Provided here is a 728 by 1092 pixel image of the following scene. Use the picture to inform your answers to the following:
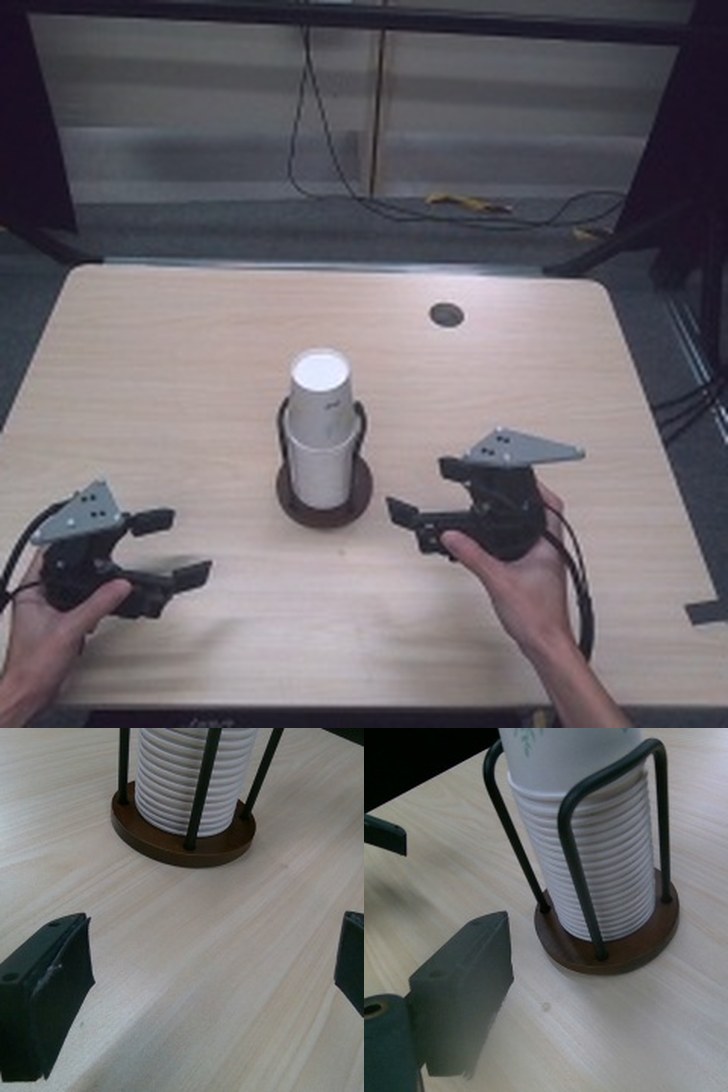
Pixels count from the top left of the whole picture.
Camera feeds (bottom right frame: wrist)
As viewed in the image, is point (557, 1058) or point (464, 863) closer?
point (557, 1058)

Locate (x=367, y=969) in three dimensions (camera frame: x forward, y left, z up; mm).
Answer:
(283, 137, -47)

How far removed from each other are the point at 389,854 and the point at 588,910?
299mm

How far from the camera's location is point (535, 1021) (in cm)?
20.9

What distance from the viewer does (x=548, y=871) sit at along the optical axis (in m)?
0.19

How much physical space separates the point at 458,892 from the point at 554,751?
203mm

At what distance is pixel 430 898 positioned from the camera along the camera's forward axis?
32.2 centimetres

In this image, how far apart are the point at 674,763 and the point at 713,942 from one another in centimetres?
25.4

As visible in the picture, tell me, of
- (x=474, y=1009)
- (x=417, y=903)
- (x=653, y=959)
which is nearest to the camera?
(x=474, y=1009)

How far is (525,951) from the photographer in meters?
0.25

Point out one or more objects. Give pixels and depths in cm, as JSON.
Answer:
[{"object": "cups", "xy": [598, 873], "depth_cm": 17.6}]

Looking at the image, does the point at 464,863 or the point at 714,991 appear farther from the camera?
the point at 464,863

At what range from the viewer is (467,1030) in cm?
7.4

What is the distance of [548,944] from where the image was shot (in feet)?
0.76

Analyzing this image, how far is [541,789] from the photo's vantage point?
5.92 inches

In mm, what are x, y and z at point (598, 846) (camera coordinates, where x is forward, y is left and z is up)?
(165, -27, 32)

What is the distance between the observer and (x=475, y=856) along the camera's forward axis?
1.142ft

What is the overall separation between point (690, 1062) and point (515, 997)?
11.6 cm
